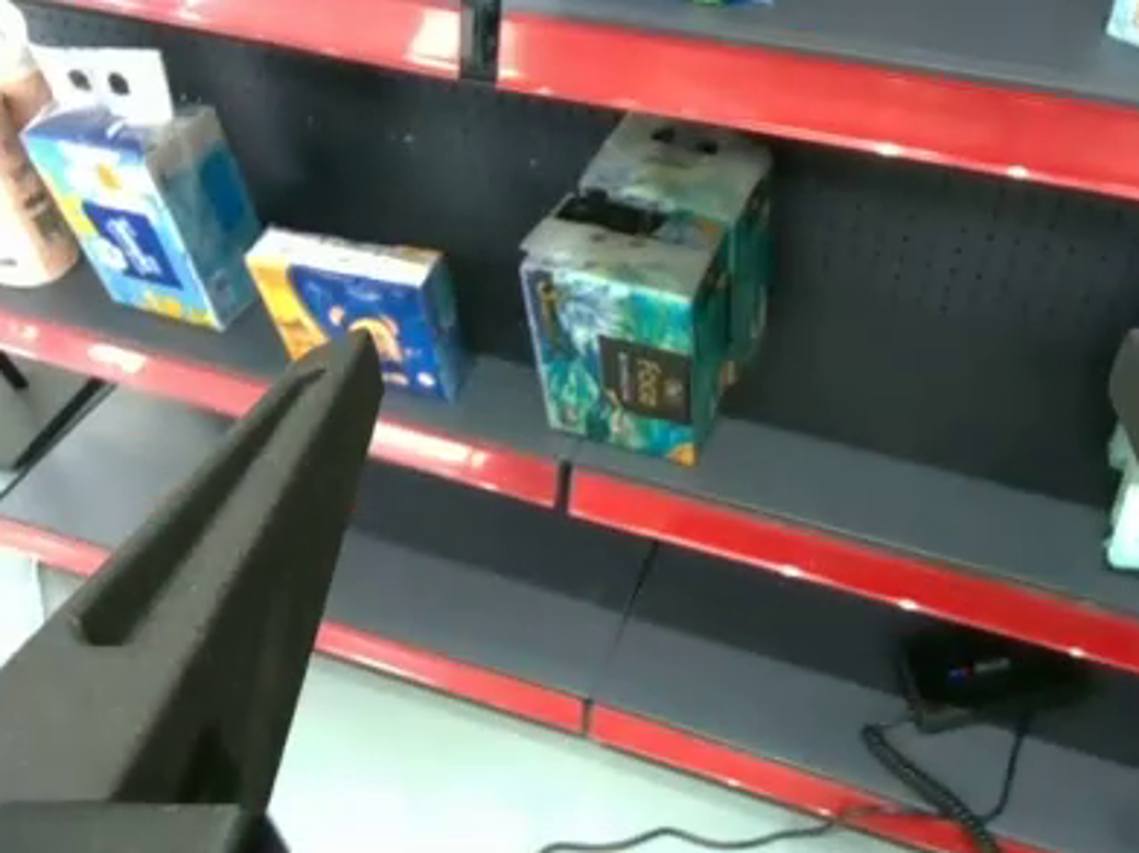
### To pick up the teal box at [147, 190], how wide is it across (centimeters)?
approx. 15.8 centimeters

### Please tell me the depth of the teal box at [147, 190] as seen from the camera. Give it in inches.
approx. 30.4 inches

